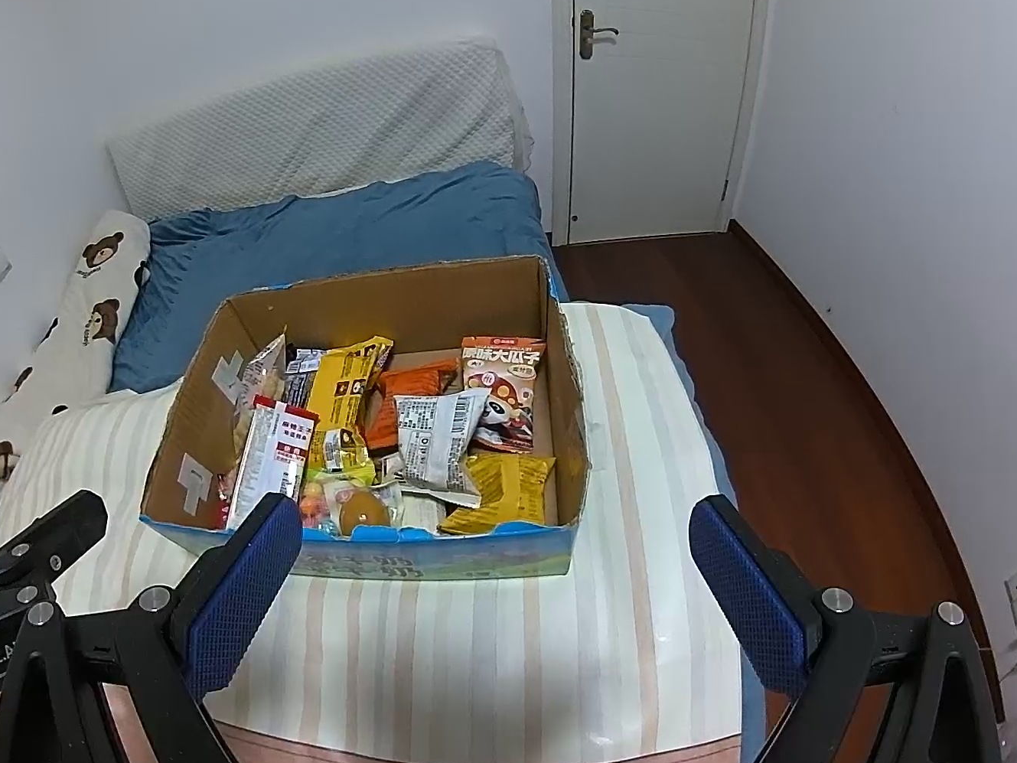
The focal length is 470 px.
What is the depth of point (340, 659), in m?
0.31
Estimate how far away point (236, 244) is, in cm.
143.5
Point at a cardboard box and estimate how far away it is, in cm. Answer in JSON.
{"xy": [427, 310], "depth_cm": 48.1}
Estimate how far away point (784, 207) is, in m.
1.92
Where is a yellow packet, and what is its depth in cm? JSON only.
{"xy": [507, 479], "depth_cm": 36.8}
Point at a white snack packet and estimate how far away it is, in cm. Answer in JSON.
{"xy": [435, 424], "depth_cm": 38.2}
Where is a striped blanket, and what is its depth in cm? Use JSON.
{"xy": [614, 659], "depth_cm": 29.9}
